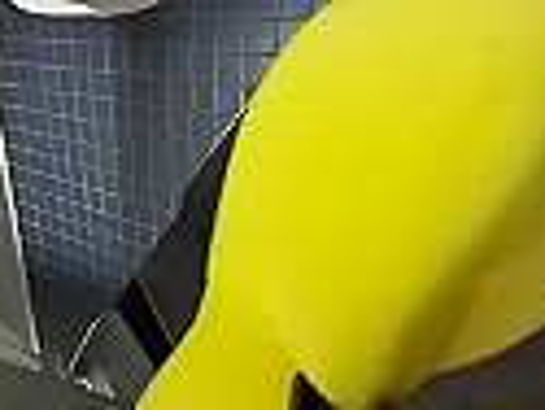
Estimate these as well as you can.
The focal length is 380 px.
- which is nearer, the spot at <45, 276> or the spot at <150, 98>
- The spot at <150, 98>.
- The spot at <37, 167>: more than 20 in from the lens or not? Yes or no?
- Yes.
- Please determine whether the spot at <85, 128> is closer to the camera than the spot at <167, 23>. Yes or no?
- No.
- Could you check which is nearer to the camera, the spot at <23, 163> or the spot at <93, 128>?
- The spot at <93, 128>.
